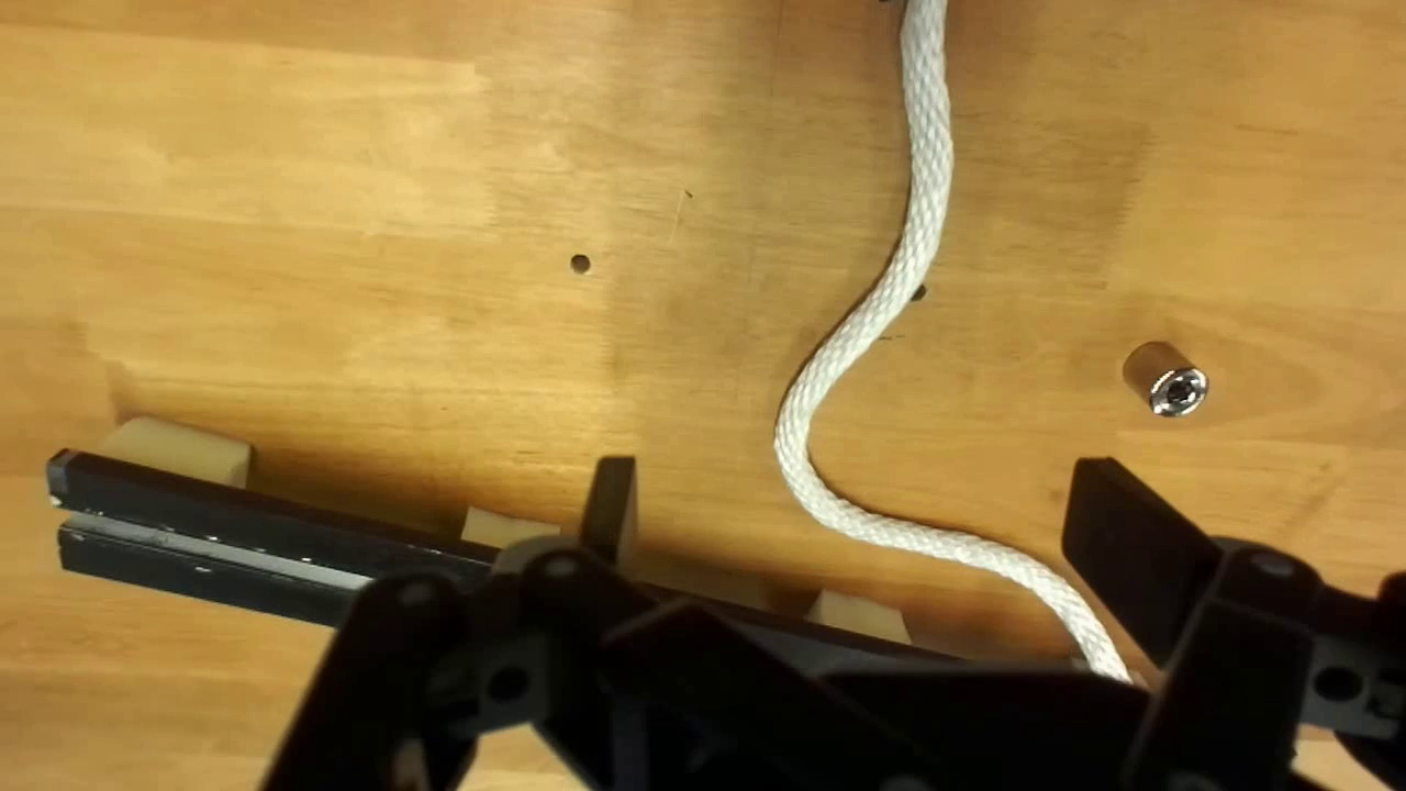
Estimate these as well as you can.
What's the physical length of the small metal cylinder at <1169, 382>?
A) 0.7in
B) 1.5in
B
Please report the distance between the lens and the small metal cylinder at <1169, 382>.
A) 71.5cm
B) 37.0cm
B
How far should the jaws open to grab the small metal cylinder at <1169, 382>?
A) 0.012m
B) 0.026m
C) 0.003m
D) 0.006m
B
